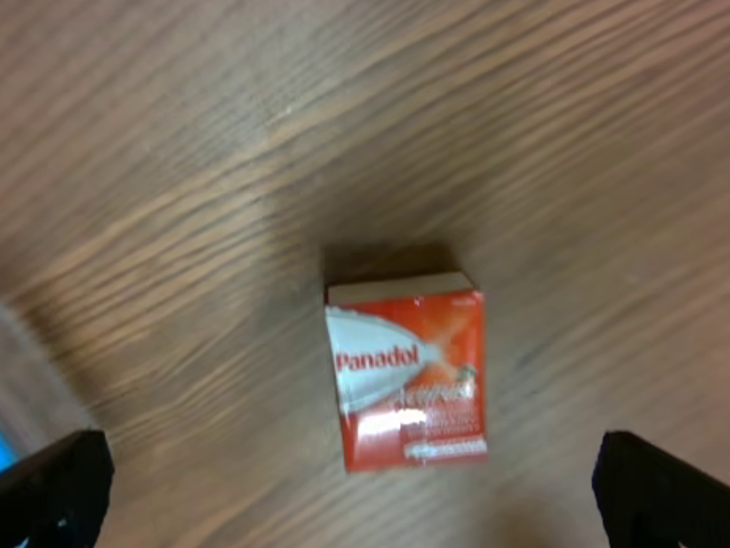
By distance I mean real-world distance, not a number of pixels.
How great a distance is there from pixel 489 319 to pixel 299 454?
12.7 cm

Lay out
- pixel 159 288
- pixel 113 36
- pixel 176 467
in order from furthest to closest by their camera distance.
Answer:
pixel 176 467, pixel 159 288, pixel 113 36

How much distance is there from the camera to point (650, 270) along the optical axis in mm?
262

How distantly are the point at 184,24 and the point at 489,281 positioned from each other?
0.187 m

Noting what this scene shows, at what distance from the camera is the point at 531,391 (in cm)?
27.6

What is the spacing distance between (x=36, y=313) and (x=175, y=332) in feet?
0.232

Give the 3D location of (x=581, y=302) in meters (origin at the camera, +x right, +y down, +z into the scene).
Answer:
(0.111, 0.014, 0.265)

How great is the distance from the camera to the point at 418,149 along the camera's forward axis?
241 mm

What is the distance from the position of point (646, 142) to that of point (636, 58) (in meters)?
0.038

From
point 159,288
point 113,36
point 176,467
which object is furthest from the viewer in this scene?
point 176,467

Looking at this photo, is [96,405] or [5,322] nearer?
[5,322]

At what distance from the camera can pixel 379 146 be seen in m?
0.240

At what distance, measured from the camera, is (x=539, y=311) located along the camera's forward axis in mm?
265

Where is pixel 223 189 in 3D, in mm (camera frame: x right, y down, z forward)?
(-68, -41, 241)

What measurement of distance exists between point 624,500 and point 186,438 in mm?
241

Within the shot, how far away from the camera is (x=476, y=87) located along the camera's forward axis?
235mm

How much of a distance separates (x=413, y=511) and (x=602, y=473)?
22.3 centimetres

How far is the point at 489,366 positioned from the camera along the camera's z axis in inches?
10.68

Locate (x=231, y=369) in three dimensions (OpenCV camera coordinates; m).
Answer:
(-0.070, 0.050, 0.265)

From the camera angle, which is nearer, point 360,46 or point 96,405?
point 360,46

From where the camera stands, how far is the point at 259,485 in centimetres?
28.4

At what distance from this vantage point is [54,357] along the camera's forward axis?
0.258 metres

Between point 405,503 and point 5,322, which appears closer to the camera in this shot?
point 5,322
